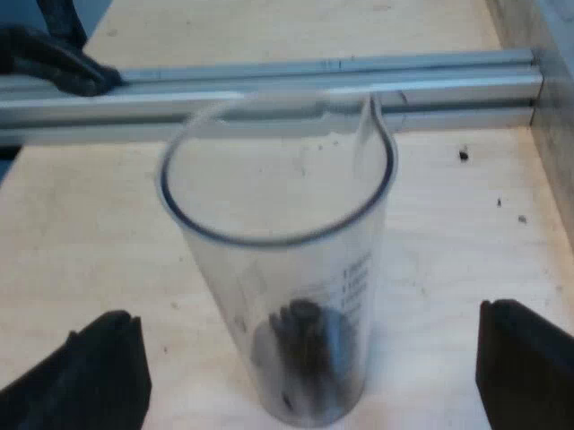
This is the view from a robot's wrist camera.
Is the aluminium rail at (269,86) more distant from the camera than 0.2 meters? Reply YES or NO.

YES

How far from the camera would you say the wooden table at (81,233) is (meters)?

Around 0.262 meters.

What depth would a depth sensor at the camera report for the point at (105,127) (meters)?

0.300 meters, roughly.

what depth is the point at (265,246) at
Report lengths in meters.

About 0.104 meters.

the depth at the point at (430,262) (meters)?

The camera is 0.234 meters from the point at (430,262).

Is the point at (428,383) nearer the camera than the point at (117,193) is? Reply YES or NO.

YES

